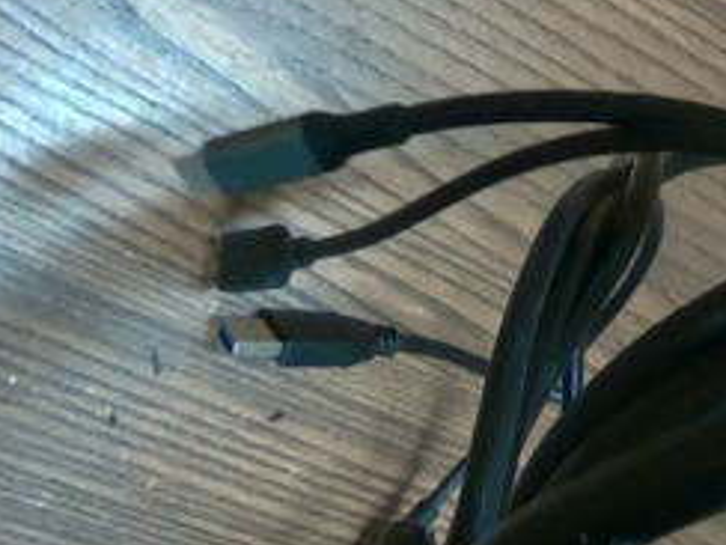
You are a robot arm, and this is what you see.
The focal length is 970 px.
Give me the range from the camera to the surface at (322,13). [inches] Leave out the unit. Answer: 10.0
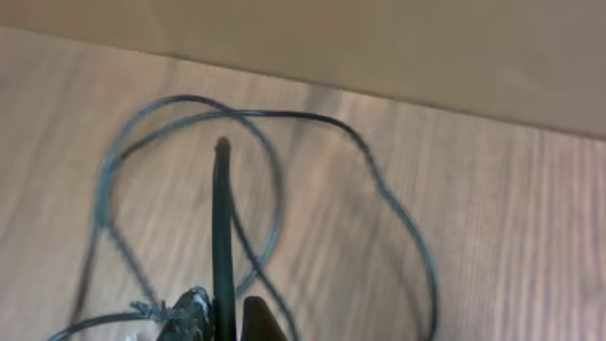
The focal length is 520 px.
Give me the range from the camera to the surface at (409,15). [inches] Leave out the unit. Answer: 12.4
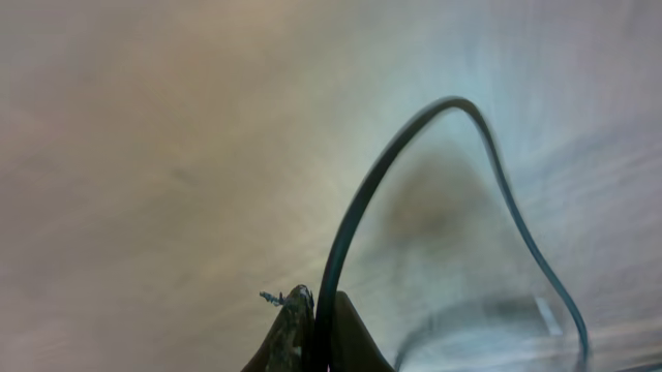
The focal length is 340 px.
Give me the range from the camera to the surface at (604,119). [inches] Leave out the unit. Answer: 8.7
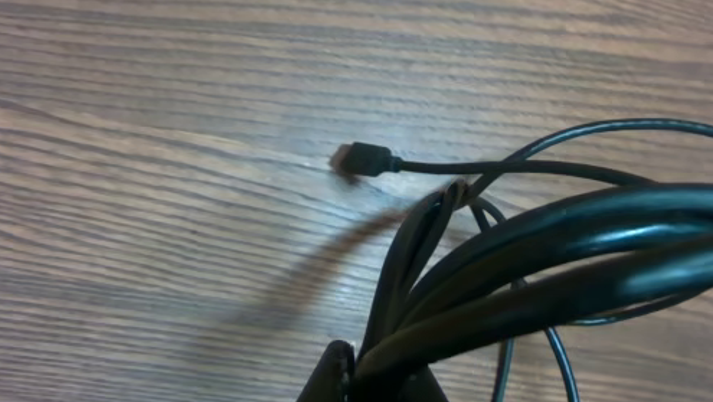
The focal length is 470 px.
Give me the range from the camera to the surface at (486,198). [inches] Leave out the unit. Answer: 9.3
